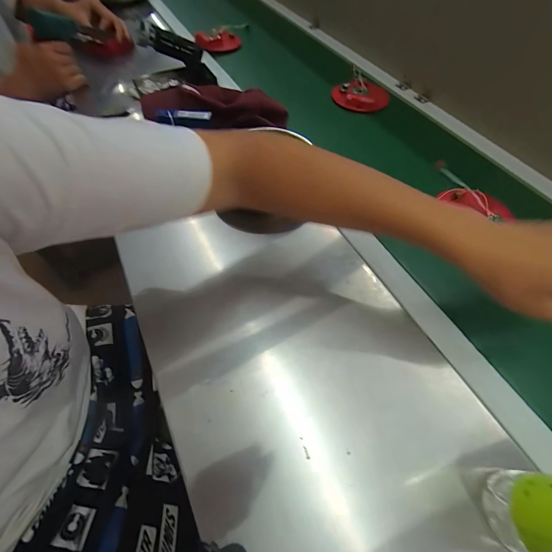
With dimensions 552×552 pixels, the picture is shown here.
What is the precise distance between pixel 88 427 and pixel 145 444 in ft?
0.294

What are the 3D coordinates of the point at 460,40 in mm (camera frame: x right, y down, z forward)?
(386, -493, 581)

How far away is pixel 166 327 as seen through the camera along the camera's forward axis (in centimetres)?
53.8

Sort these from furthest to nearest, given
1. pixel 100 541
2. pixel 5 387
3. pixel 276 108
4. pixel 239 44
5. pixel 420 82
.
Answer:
1. pixel 239 44
2. pixel 420 82
3. pixel 276 108
4. pixel 100 541
5. pixel 5 387

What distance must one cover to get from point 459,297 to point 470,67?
0.552m

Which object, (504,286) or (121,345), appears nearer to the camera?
(504,286)

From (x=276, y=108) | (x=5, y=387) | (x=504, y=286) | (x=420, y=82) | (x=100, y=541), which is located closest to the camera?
(x=5, y=387)

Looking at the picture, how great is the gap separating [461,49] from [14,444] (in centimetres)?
94.5

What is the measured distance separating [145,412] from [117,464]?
0.073 metres

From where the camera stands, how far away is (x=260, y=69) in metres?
0.847

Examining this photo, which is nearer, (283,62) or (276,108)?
(276,108)

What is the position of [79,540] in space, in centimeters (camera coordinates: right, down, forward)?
(-23.1, 31.1, 32.6)

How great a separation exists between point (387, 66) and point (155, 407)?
42.16 inches

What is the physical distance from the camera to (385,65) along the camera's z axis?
822mm

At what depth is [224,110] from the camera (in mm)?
494

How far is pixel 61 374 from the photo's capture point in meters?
0.272

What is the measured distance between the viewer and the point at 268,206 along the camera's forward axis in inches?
11.67

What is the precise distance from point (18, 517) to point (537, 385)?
636mm

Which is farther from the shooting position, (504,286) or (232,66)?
(232,66)

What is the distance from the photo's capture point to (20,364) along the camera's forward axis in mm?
215

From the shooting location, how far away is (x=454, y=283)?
385 mm

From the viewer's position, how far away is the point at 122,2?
1.014m

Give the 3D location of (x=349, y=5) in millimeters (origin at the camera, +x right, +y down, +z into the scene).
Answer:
(244, -897, 919)
